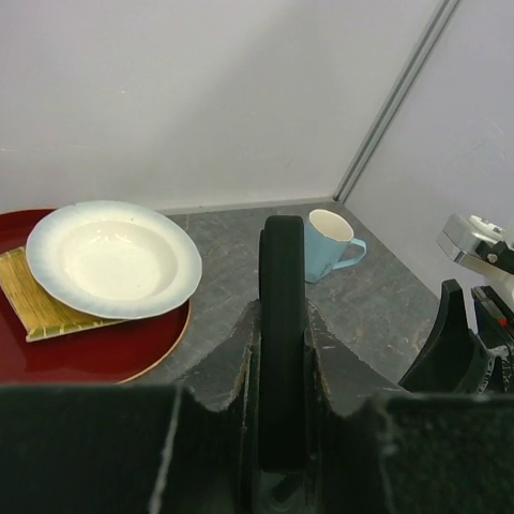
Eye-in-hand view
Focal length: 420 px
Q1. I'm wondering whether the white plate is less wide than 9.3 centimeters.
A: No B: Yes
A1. A

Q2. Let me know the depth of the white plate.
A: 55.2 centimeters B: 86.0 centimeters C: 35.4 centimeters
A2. A

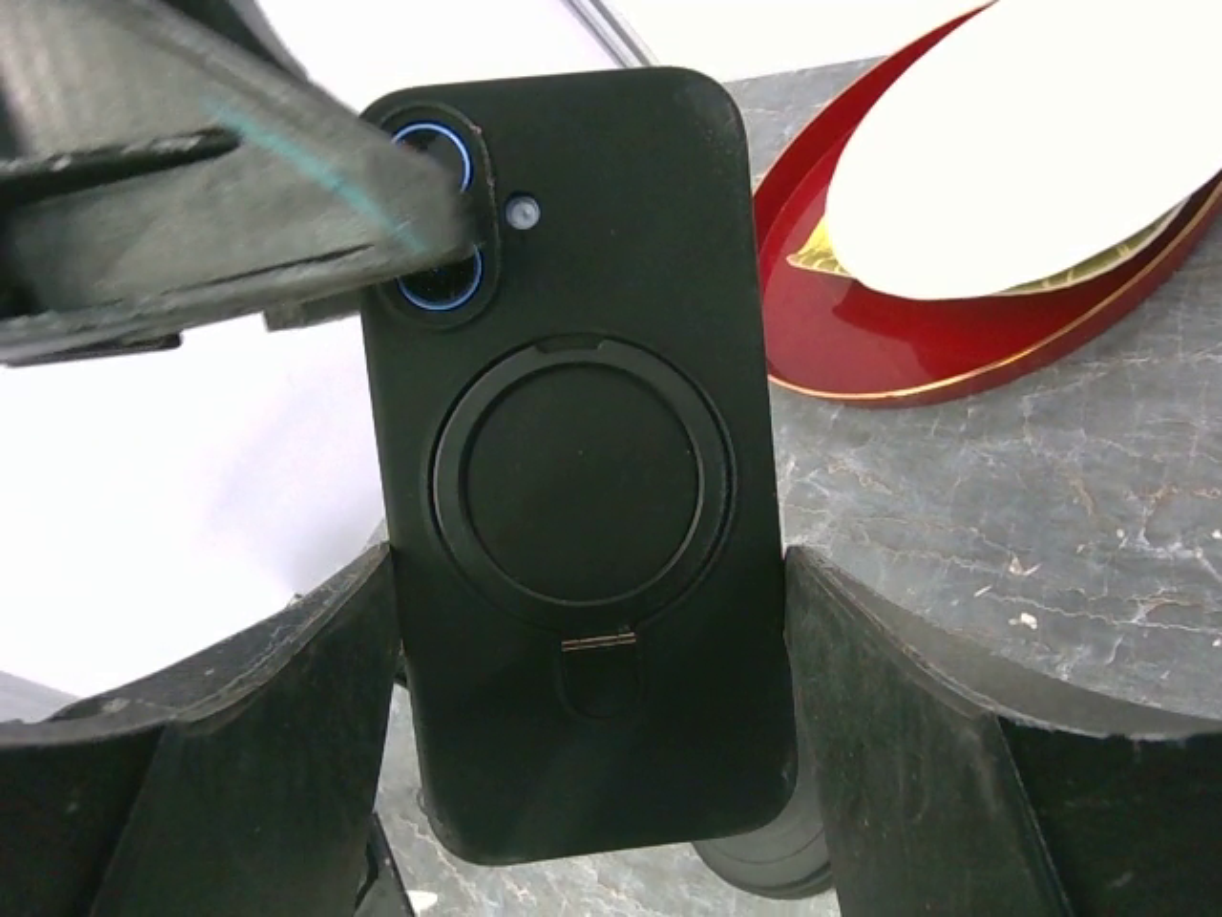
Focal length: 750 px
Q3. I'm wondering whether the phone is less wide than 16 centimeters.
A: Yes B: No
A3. A

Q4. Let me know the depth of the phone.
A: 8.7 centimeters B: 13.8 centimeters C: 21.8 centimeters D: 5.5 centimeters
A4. B

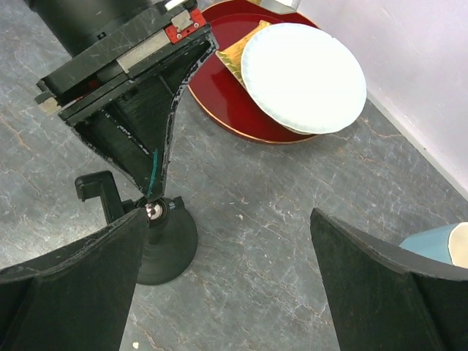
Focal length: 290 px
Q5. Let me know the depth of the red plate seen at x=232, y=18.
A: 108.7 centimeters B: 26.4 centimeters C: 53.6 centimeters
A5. C

